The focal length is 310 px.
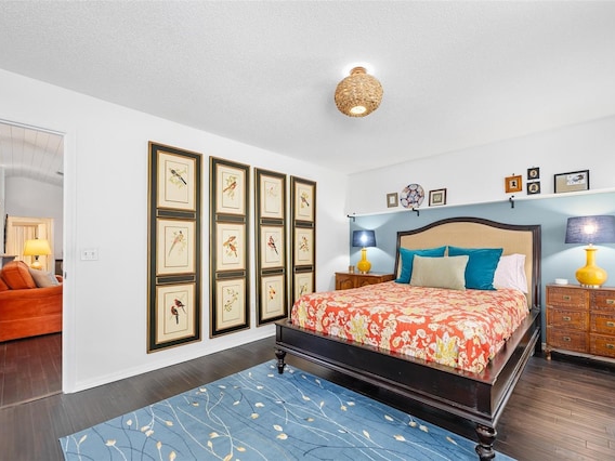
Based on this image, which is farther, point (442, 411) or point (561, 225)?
point (561, 225)

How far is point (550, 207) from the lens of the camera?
11.5ft

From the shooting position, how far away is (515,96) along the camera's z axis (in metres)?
2.68

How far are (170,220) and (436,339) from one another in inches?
107

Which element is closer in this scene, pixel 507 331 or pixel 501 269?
pixel 507 331

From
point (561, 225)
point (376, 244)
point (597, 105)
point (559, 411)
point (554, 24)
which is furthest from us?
point (376, 244)

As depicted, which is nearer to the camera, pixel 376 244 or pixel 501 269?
pixel 501 269

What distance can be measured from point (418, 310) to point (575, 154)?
2726mm

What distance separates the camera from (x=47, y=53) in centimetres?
219

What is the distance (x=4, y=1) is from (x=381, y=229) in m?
4.59

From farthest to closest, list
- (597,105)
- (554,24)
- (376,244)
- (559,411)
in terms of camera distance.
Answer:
(376,244) > (597,105) > (559,411) > (554,24)

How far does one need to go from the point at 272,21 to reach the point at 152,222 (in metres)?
2.20

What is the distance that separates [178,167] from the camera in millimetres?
3347

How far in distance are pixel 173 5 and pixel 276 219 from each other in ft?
9.25

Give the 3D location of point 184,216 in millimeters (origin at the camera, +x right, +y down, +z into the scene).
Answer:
(-1310, -146, 3374)

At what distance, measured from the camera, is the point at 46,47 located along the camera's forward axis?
212cm

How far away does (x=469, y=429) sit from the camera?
6.56ft

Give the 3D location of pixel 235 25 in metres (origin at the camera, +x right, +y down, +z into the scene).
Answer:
(-0.43, -1.23, 1.87)

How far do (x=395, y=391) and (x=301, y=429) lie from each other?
68 centimetres

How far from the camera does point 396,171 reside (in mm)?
4912

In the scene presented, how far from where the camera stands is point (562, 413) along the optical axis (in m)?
2.12

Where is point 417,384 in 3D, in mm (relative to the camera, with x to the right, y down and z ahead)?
(728, 1018, 2024)

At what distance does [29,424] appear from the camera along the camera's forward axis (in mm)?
2157
